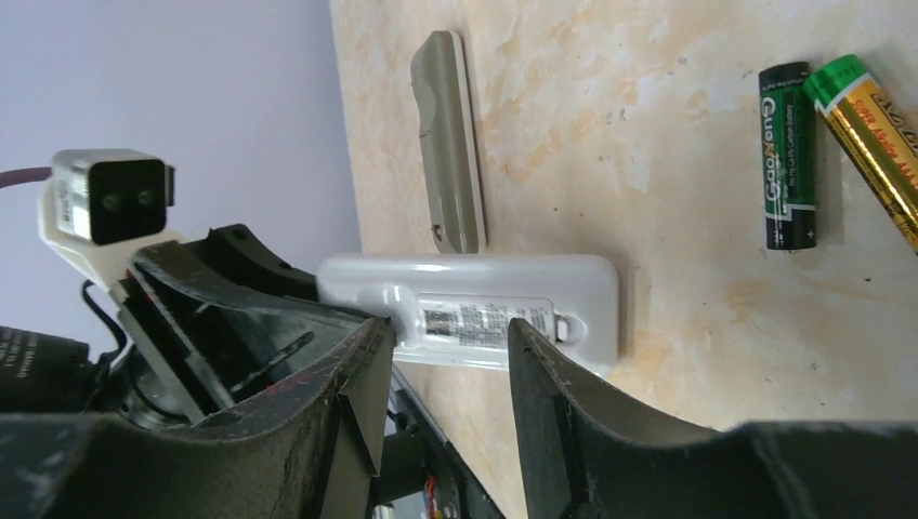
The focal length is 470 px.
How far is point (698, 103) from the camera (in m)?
0.135
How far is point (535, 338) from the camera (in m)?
0.121
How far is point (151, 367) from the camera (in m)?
0.226
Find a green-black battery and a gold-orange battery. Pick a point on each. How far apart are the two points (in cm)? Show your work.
Green-black battery: pixel (788, 157), depth ≈ 10.7 cm
Gold-orange battery: pixel (879, 135), depth ≈ 9.0 cm
Offset across the image ≈ 0.6 cm
Depth offset = 10.7 - 9.0 = 1.7 cm
Total distance = √(offset across the image² + depth offset²) = √(0.6² + 1.7²) = 1.8 cm
